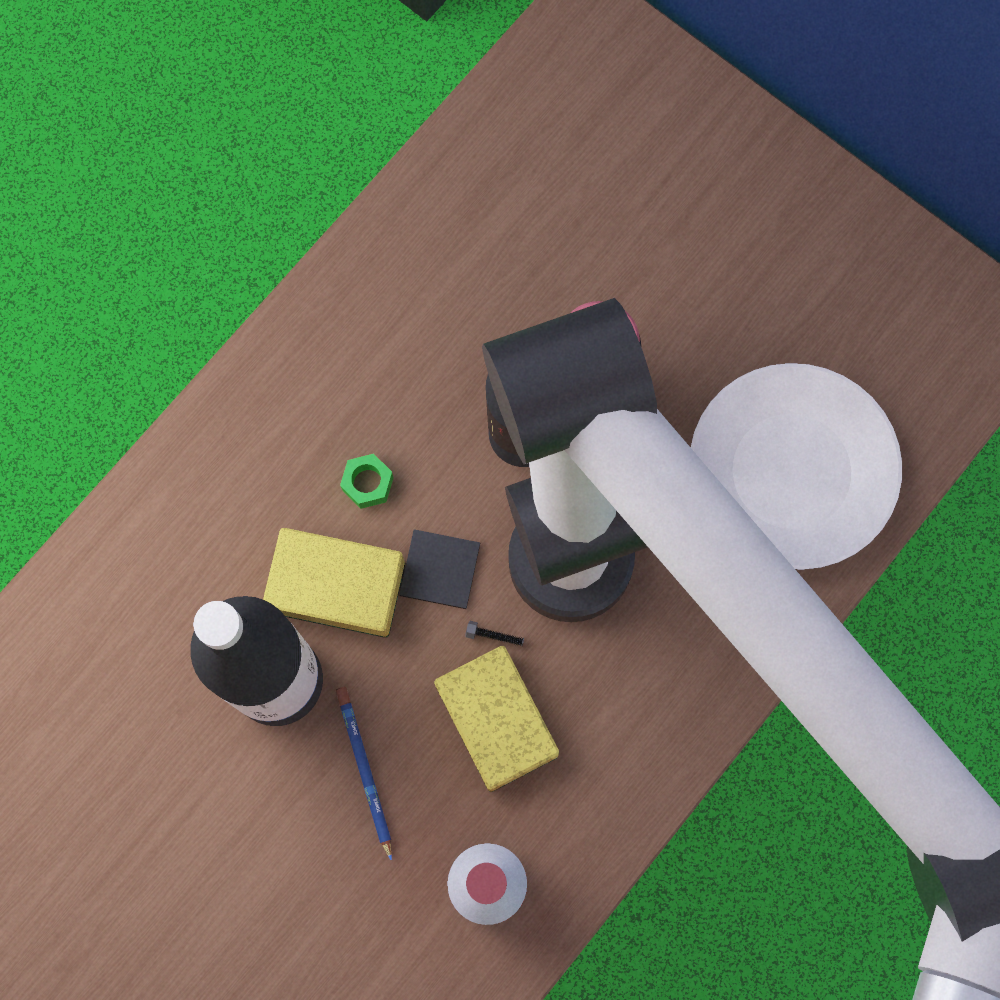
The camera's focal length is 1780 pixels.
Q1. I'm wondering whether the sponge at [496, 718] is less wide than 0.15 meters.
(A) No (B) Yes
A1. (B)

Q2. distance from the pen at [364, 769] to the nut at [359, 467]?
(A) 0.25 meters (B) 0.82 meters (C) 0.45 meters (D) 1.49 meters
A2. (A)

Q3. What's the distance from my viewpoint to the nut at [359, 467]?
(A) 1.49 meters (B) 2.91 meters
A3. (A)

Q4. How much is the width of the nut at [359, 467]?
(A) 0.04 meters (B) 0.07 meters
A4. (A)

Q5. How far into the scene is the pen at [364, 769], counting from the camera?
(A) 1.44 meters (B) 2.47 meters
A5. (A)

